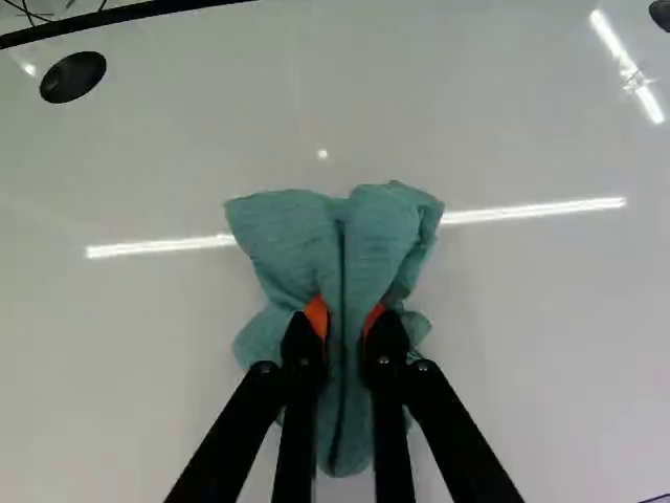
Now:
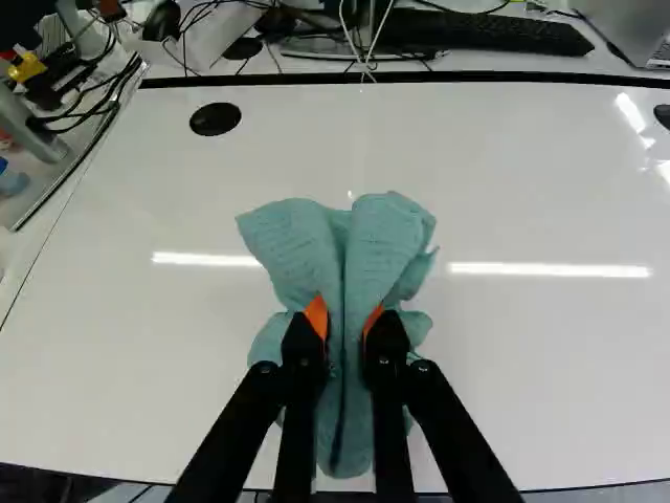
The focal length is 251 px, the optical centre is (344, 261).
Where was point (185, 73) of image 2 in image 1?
[31, 22]
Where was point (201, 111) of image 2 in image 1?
[55, 70]
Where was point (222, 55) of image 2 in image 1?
out of view
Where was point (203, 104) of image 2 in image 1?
[59, 59]
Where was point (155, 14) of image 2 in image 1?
out of view
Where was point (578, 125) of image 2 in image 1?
[550, 40]
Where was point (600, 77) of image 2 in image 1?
out of view
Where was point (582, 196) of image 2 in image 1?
[556, 135]
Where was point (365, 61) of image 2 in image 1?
out of view
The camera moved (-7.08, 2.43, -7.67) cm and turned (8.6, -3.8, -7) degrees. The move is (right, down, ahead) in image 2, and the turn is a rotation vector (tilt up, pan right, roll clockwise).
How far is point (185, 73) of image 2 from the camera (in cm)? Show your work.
Match in image 1: (31, 22)
Lens distortion: too large to triangulate
Depth ≈ 46.6 cm
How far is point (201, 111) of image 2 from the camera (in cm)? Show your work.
Match in image 1: (55, 70)
Lens distortion: too large to triangulate
Depth ≈ 43.9 cm
